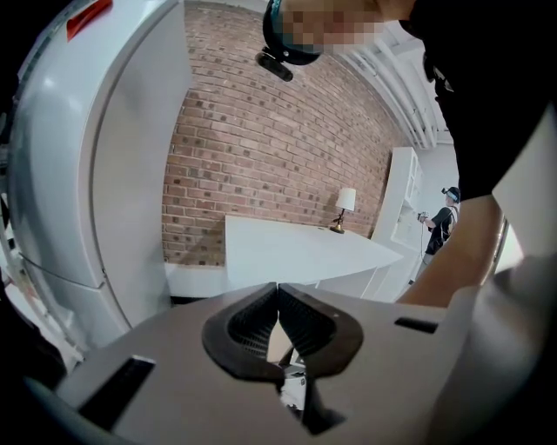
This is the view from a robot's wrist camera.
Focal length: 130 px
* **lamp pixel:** (345,201)
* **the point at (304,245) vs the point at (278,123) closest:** the point at (304,245)
